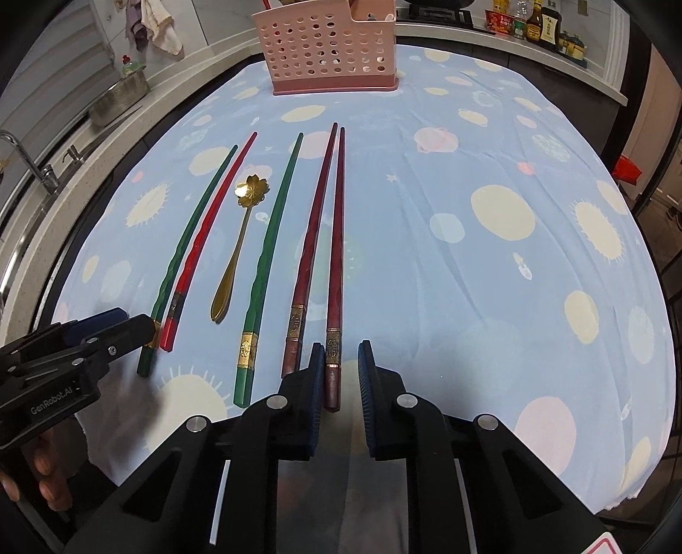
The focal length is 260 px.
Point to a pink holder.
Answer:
[326, 53]

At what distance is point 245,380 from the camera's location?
0.122 metres

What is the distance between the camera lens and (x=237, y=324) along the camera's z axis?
0.141 m

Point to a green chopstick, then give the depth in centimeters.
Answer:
[177, 256], 17.4 centimeters

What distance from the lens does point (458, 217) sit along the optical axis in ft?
0.519

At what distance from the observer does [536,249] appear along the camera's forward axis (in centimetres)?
14.0

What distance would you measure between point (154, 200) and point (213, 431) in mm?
266

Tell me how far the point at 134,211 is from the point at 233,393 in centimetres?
24.9

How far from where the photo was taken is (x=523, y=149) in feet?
0.627

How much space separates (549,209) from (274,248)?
20.9 cm

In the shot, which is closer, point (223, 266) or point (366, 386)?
point (366, 386)

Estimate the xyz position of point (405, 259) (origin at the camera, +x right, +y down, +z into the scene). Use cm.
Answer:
(3.6, -1.5, 14.8)

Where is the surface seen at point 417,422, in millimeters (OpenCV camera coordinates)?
(21, 39, 66)

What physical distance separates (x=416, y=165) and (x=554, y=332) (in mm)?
155

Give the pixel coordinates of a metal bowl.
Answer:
(117,98)

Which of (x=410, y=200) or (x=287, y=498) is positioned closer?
(x=287, y=498)

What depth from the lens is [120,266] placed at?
7.25 inches

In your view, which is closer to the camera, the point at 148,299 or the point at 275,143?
the point at 148,299

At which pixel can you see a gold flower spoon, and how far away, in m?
(237, 252), 0.167 m

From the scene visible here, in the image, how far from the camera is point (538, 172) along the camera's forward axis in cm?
17.4

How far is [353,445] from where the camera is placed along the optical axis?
104 millimetres
